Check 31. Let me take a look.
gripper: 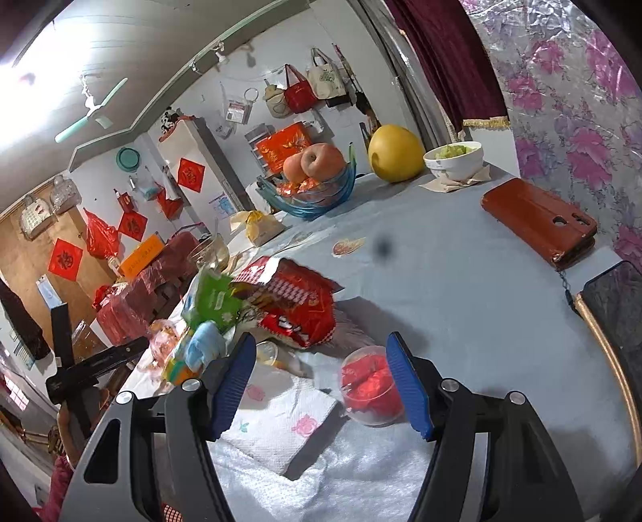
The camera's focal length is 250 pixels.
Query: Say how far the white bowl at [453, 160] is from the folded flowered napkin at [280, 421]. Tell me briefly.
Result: I'd say 16.1 in.
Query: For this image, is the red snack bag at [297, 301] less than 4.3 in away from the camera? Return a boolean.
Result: false
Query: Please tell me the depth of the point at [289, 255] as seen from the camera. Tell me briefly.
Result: 17.5 in.
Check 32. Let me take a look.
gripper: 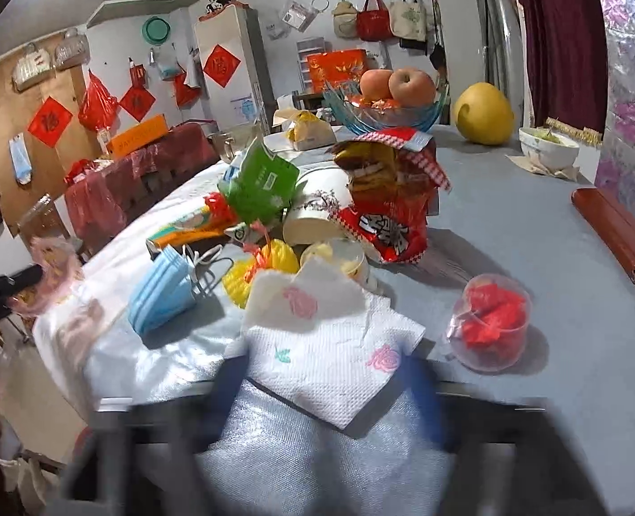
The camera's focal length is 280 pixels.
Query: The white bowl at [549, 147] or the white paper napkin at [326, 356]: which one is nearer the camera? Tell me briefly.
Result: Should be the white paper napkin.
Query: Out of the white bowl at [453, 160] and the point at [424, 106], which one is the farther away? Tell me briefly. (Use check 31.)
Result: The point at [424, 106] is further.
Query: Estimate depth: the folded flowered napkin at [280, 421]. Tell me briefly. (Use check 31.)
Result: Somewhere near 6.5 in.
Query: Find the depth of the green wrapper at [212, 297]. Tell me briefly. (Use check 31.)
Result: Depth: 10.5 in.
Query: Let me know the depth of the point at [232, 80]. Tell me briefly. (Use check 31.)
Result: About 72.5 in.
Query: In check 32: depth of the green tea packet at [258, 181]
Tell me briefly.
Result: Looks like 8.7 in.
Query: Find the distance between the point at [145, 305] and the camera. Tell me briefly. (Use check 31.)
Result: It's about 52.0 in away.
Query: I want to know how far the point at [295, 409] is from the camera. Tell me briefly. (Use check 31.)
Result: It's roughly 6.6 in from the lens.
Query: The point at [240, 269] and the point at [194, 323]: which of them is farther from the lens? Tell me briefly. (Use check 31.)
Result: The more distant is the point at [240, 269].
